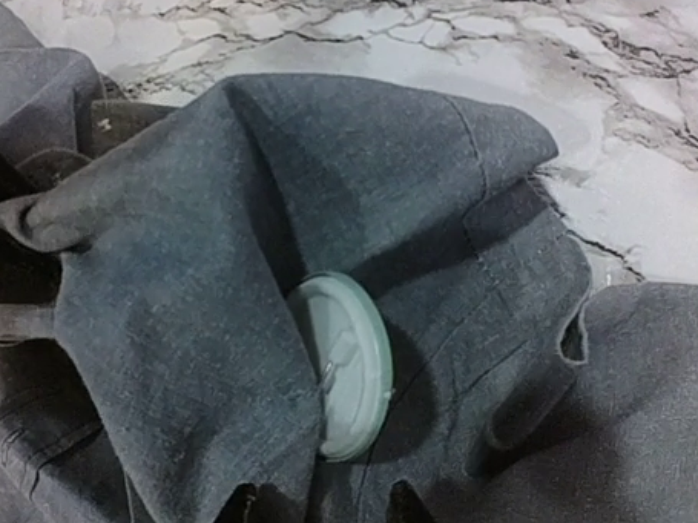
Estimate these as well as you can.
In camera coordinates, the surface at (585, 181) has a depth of 152 mm.
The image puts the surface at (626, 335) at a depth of 132 mm.
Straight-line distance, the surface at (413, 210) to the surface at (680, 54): 116 mm.
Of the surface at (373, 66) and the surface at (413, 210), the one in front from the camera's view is the surface at (413, 210).
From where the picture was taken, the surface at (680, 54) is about 146 mm away.
